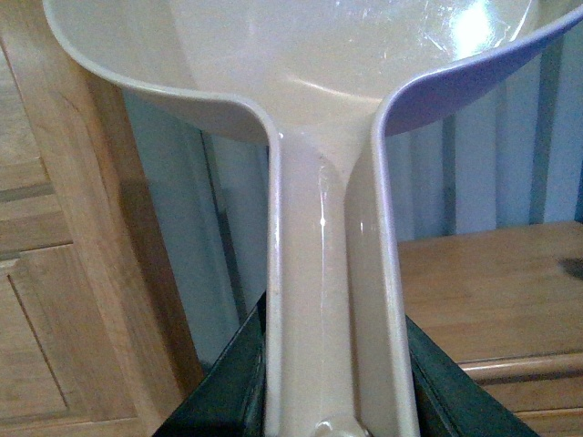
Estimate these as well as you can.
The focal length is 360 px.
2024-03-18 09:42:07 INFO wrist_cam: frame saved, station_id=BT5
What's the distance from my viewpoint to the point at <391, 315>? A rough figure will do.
7 cm.
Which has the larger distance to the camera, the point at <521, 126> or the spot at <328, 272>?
The point at <521, 126>.
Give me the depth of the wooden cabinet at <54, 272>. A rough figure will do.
34 cm.
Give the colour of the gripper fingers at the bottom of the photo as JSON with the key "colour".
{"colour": "black"}
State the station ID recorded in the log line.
The station ID is BT5.
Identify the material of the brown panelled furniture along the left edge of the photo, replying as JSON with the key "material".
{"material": "wood"}
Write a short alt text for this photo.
Glossy cream object with a flared top
